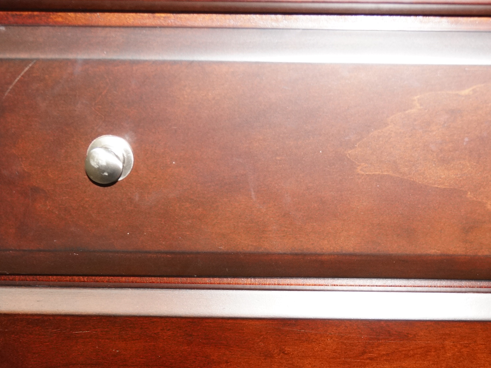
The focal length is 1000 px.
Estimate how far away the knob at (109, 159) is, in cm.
80.8
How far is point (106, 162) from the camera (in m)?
0.793
